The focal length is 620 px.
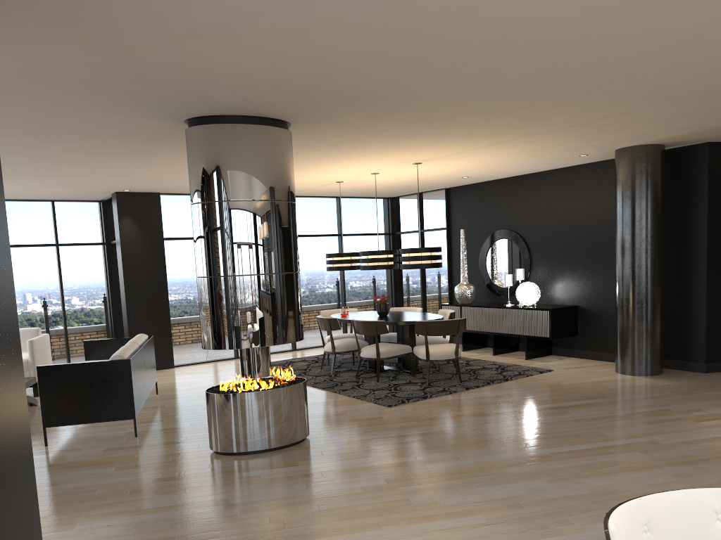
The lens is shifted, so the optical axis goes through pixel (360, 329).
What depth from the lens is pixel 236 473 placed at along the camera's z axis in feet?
15.5

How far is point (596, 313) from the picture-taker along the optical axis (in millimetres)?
8665

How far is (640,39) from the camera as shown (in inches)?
139

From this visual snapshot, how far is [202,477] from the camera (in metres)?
4.67

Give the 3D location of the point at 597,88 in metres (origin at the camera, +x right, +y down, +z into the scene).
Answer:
(1.74, -1.78, 4.57)

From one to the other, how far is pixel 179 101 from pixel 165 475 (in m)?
2.76

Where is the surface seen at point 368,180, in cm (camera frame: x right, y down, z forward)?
(12, -223, 927)

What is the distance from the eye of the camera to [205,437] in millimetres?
5741

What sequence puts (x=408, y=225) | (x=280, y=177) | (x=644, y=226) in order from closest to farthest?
(x=280, y=177), (x=644, y=226), (x=408, y=225)

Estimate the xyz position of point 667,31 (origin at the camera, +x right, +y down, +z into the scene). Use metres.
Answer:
(1.70, -1.65, 3.44)

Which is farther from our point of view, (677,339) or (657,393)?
(677,339)

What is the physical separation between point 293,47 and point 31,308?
8112 millimetres

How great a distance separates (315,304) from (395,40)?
8.10m

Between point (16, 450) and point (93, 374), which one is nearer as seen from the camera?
point (16, 450)

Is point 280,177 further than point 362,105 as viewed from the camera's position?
Yes

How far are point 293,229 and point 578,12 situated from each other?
2.82 m

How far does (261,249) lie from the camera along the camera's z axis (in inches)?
198

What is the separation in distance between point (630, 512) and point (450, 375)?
5871mm

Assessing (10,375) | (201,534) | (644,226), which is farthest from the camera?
(644,226)

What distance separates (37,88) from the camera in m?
3.92

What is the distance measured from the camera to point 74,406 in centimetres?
573

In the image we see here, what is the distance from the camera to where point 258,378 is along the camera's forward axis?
525 cm

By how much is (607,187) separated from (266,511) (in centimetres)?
662
